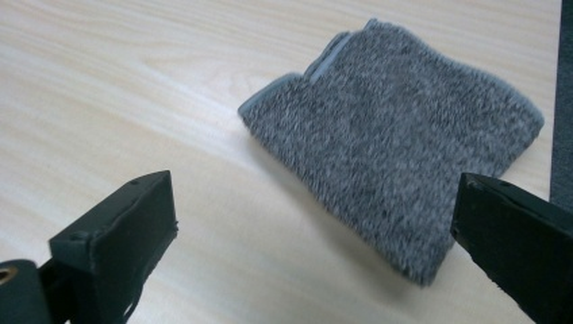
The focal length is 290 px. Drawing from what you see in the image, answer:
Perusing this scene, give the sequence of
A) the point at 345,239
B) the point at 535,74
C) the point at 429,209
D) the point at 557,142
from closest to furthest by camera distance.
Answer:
1. the point at 429,209
2. the point at 345,239
3. the point at 557,142
4. the point at 535,74

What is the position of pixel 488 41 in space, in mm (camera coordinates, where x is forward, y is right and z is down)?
(242, 168, -100)

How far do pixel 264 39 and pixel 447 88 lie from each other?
147 mm

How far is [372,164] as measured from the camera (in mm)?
165

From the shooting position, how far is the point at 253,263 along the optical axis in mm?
165

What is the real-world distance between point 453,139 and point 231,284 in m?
0.155

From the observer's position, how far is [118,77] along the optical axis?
23.1cm

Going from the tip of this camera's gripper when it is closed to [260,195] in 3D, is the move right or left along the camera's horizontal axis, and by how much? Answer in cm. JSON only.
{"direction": "left", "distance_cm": 2.5}

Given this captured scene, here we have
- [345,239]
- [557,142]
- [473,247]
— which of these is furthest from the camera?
[557,142]

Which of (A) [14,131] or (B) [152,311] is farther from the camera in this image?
(A) [14,131]

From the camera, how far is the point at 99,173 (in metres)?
0.192

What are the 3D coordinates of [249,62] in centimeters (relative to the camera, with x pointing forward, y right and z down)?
(23.5, -2.9, -7.9)

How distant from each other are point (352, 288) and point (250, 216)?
0.228ft

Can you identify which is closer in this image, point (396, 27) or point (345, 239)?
point (345, 239)

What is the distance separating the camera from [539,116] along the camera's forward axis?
0.179 m

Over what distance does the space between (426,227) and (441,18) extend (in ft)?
0.672

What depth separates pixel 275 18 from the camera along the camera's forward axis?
0.851 ft

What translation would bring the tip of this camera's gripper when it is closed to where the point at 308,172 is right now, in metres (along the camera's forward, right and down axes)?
(0.057, 0.004, -0.001)

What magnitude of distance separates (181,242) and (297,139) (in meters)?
0.092

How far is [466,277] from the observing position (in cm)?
15.9

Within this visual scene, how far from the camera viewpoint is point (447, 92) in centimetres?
19.0

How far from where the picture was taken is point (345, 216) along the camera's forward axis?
0.509ft

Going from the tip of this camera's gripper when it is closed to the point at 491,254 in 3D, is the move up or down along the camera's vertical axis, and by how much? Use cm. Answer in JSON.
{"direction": "down", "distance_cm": 1.8}

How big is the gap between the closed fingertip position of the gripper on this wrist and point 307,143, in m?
0.069

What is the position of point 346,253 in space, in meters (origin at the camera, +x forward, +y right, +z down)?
(0.166, 0.034, 0.052)
